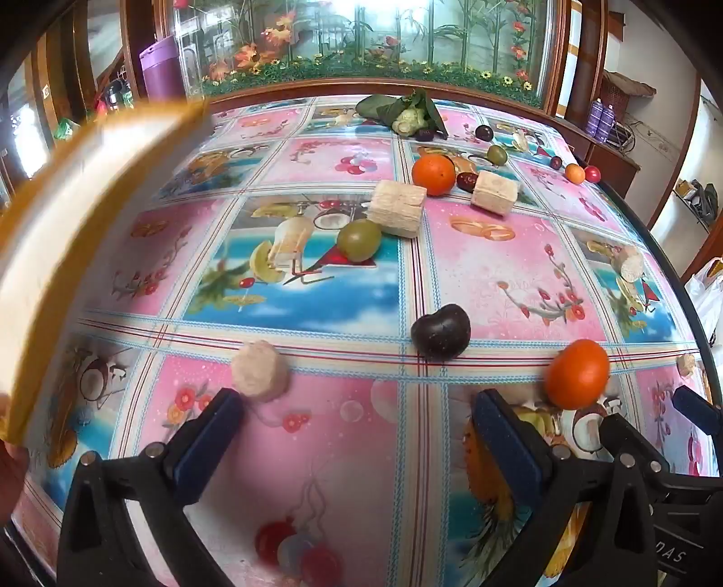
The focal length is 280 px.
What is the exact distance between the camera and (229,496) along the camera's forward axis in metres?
0.086

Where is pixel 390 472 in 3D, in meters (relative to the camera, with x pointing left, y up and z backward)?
(-0.013, -0.063, -0.095)

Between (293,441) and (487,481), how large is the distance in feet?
0.271

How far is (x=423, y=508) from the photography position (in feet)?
0.280

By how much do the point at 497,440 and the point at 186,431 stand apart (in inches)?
4.15

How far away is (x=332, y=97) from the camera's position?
391 mm

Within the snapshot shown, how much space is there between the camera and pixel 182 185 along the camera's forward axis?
24.5cm

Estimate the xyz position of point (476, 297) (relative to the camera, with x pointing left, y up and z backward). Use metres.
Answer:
(-0.068, 0.008, -0.147)

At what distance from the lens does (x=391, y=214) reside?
5.93 inches

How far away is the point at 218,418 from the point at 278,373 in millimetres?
30

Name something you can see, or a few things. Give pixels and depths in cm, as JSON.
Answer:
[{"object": "dark purple plum", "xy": [440, 332], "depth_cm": 11.5}, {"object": "pale beige sugarcane chunk", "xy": [261, 370], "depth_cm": 10.4}, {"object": "larger pale sugarcane block", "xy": [398, 208], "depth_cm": 14.8}, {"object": "leafy green custard apple", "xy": [409, 115], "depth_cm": 27.9}, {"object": "bright orange round fruit", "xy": [576, 373], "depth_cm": 9.2}, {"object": "green round fruit", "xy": [359, 240], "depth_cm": 14.9}]

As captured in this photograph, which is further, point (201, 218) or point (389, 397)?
point (201, 218)

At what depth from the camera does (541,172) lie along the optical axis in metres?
0.274

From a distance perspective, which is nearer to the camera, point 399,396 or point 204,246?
point 399,396

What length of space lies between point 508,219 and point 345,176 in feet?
0.476

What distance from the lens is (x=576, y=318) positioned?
138mm

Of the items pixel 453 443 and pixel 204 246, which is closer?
pixel 453 443

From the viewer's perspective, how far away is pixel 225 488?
0.088 m
